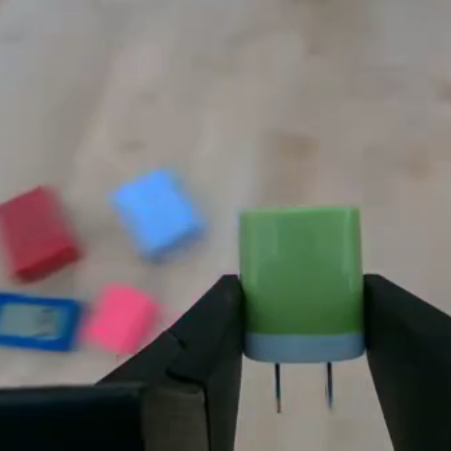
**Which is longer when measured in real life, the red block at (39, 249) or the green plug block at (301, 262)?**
The red block.

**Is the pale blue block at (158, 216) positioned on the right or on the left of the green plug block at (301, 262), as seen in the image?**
Left.

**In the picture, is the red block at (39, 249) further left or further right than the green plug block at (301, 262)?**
Left.

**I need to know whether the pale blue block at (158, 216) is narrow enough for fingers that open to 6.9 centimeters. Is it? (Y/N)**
Y.

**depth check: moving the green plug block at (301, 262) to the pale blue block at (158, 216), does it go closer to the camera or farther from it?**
Farther.

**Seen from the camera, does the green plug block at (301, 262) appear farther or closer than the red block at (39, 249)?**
Closer.

